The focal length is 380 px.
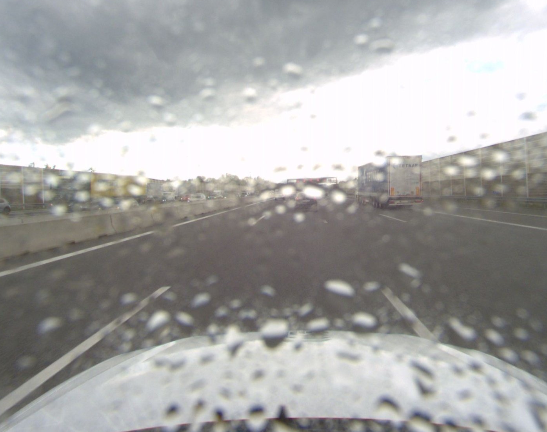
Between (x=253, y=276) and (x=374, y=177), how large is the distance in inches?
1086

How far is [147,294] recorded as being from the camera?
599 centimetres

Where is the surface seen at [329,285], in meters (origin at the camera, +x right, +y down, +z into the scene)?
(0.91, 1.09, 6.19)

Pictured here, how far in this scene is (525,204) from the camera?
2902 centimetres

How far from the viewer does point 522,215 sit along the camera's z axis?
19.3 meters

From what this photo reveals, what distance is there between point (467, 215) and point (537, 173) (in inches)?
568

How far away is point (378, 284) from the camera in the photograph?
594 centimetres

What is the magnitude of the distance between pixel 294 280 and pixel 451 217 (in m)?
15.3

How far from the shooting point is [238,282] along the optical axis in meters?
6.47

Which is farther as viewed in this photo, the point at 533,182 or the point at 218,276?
the point at 533,182

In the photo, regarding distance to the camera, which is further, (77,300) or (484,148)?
(484,148)

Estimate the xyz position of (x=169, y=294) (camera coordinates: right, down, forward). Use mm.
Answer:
(-1579, 1170, 6017)

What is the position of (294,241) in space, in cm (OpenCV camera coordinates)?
(66, 74, 1147)

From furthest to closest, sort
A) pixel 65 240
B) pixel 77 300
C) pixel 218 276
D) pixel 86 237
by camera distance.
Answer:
1. pixel 86 237
2. pixel 65 240
3. pixel 218 276
4. pixel 77 300

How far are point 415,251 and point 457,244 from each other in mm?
1842

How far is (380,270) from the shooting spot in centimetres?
712

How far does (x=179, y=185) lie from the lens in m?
79.7

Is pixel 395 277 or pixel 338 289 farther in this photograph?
pixel 395 277

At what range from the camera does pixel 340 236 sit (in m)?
12.5

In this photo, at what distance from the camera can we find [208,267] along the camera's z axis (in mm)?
7917

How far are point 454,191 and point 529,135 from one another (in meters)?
16.4

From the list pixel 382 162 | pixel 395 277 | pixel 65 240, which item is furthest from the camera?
pixel 382 162

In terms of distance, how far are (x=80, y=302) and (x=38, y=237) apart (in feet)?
21.0
